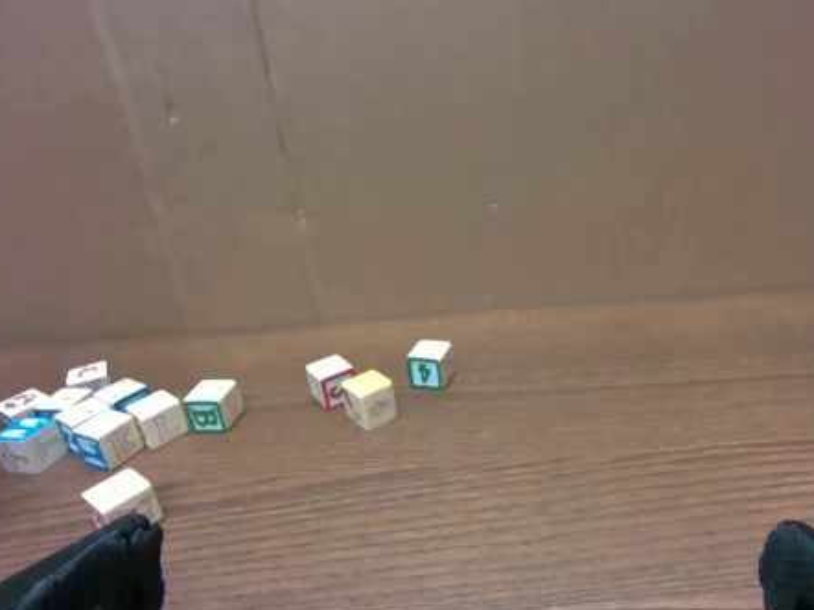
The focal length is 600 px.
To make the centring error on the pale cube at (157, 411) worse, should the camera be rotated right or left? right
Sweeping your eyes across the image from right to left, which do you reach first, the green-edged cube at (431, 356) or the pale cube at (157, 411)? the green-edged cube
